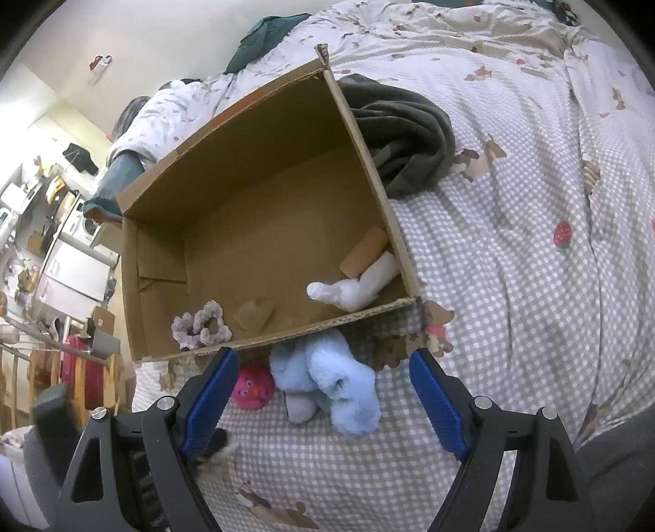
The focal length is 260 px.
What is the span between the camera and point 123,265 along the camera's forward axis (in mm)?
224

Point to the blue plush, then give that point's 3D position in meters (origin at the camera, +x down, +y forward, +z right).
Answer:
[328,385], at (0.063, 0.125, 0.001)

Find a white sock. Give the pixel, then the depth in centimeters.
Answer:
(356, 286), 20.5 centimeters

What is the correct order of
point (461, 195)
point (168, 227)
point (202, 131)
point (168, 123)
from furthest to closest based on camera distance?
point (168, 123), point (202, 131), point (168, 227), point (461, 195)

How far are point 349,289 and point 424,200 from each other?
0.122m

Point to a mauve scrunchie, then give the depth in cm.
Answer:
[201,326], 27.6 cm

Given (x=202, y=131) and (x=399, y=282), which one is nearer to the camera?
(x=399, y=282)

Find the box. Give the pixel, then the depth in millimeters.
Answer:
(261, 340), 146 millimeters

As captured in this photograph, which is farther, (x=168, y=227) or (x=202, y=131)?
(x=202, y=131)

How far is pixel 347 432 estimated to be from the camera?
0.399ft

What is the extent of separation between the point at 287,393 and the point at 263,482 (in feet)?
0.335

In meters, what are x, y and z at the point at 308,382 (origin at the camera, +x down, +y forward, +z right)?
(0.072, 0.147, -0.012)

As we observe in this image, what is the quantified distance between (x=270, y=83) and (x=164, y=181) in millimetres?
214

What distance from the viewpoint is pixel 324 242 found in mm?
246

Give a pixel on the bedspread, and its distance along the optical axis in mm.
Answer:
(535, 229), 163 mm

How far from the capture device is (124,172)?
0.516 m

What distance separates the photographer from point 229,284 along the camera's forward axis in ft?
0.925

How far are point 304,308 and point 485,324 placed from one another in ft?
0.524

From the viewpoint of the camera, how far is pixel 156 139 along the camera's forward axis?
0.630 m

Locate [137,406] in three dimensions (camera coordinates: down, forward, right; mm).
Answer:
(224, 283, -314)

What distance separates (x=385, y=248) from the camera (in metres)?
0.218

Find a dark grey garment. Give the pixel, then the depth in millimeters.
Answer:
(406, 138), 226 millimeters

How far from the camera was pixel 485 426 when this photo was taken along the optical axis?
5.6cm
